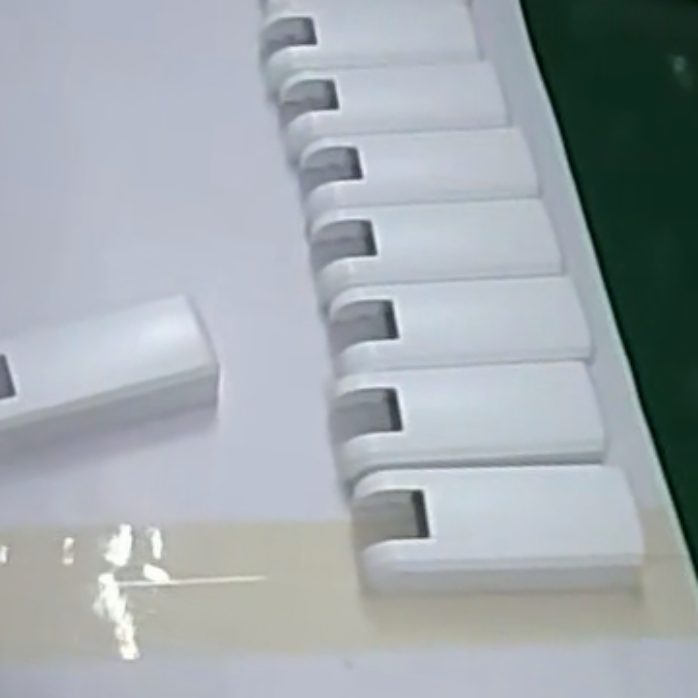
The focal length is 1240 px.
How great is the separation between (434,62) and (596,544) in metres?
0.256

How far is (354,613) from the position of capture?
49.0cm

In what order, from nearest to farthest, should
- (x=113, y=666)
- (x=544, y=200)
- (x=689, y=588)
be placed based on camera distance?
(x=113, y=666) < (x=689, y=588) < (x=544, y=200)

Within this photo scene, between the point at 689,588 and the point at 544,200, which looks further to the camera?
the point at 544,200

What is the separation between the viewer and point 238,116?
0.650 metres

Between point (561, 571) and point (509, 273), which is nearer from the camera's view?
point (561, 571)

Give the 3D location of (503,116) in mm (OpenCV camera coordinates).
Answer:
(73, -111, 598)

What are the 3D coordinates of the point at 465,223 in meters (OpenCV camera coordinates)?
(0.052, -0.057, 0.568)

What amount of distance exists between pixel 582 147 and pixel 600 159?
10mm

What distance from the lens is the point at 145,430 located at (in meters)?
0.522

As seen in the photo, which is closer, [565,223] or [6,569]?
[6,569]

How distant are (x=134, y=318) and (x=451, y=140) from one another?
6.93 inches

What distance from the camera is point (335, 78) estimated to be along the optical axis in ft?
1.994

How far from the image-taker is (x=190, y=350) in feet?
1.697

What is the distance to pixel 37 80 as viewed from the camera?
2.097 ft

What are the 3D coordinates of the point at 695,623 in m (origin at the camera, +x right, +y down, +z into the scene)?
(0.132, 0.105, 0.502)

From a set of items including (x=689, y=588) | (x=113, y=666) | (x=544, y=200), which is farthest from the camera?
(x=544, y=200)

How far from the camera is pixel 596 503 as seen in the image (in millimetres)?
498

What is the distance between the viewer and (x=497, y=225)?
0.568 m

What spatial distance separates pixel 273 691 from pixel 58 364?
15.4 centimetres

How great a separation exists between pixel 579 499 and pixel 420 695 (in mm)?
97

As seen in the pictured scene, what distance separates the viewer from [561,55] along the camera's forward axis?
2.252 feet

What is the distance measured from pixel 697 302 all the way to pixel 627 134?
0.334 feet
